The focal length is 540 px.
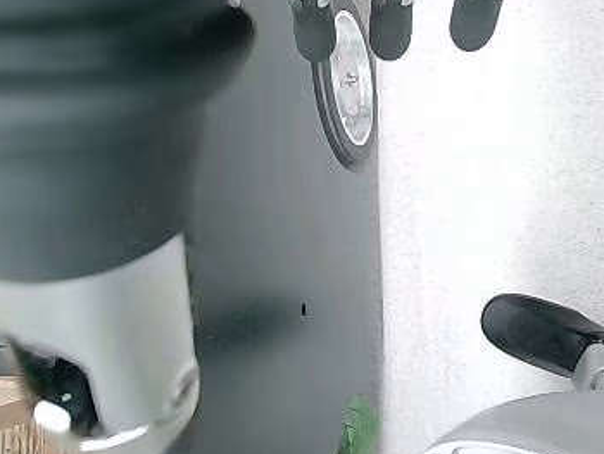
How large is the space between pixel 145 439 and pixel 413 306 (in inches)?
21.18

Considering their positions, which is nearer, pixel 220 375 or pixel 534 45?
pixel 220 375

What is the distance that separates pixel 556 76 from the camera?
0.576 meters

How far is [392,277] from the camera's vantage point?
2.016 feet

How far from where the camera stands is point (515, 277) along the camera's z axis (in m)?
0.571

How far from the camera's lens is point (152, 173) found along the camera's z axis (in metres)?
0.064

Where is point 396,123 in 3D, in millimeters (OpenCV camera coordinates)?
(112, -123, 635)

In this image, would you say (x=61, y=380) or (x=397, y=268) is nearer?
(x=61, y=380)

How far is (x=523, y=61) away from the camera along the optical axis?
59.0 centimetres

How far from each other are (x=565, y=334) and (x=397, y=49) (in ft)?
1.386

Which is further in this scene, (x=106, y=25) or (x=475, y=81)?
(x=475, y=81)

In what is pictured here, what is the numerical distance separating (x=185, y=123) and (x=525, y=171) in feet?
1.889

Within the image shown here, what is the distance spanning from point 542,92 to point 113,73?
611mm

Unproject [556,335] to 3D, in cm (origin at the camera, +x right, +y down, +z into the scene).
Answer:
(24.2, 10.3, 52.2)

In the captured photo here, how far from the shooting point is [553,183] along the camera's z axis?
567 mm

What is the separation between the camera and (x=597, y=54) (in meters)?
0.564

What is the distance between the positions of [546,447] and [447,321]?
0.398m

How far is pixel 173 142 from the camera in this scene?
6.3cm

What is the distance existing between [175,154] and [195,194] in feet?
0.798

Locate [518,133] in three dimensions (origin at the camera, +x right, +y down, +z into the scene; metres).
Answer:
(0.237, -0.102, 0.584)

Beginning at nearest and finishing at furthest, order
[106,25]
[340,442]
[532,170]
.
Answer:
[106,25], [340,442], [532,170]

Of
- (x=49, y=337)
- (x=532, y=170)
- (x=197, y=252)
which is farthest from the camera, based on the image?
(x=532, y=170)

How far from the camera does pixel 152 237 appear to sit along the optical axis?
0.229 ft
